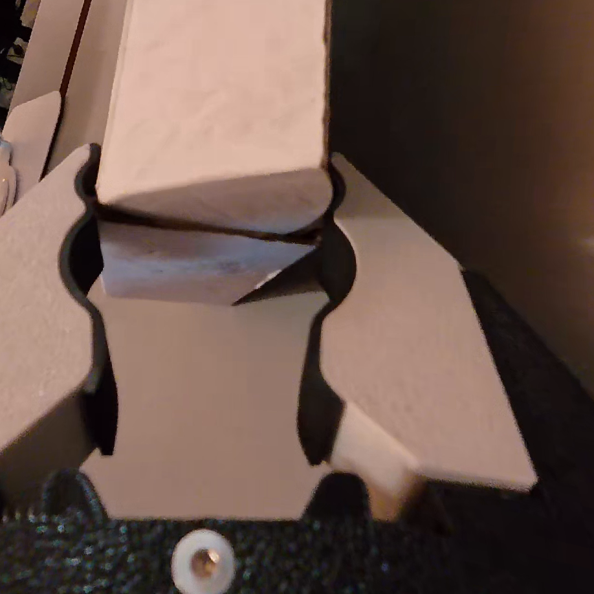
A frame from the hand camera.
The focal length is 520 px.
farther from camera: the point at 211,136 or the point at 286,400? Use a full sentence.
Of the point at 211,136 and the point at 286,400, the more remote from the camera is the point at 286,400.
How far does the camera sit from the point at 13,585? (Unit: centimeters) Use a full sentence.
The estimated depth of the point at 13,585 from the camera is 5.0 cm.
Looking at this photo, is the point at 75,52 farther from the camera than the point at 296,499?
Yes
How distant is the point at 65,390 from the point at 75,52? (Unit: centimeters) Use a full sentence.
The segment joining the point at 75,52 and the point at 65,390 has a length of 45.3 cm.
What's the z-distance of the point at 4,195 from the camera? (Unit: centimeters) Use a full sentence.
By my estimate, the point at 4,195 is 42.6 cm from the camera.
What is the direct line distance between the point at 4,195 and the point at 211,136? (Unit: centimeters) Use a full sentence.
In the real scene, the point at 4,195 and the point at 211,136 are separated by 42.2 cm, point to point.
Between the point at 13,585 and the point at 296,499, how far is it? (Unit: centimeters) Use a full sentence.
The straight-line distance between the point at 296,499 and the point at 13,585 is 13.7 cm.
